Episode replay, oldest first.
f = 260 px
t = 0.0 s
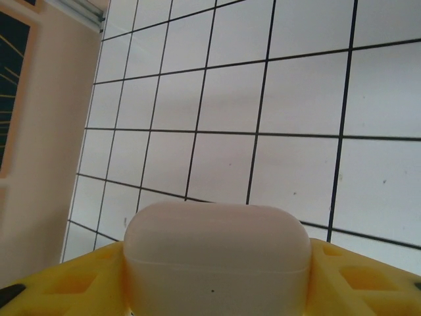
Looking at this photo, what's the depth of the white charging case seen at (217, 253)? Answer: about 7.2 centimeters
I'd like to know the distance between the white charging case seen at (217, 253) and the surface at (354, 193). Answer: about 24.6 centimeters
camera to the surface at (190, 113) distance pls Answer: about 40.6 centimeters
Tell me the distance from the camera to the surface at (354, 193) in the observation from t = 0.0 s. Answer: about 26.8 centimeters
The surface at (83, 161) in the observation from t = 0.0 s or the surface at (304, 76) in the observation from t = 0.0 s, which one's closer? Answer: the surface at (304, 76) in the observation from t = 0.0 s
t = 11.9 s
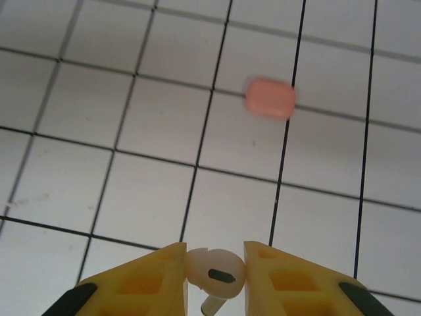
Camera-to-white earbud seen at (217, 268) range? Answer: about 7.8 centimeters
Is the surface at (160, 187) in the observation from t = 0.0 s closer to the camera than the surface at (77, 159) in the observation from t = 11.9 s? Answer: no
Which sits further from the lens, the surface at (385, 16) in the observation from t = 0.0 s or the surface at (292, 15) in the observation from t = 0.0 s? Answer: the surface at (292, 15) in the observation from t = 0.0 s
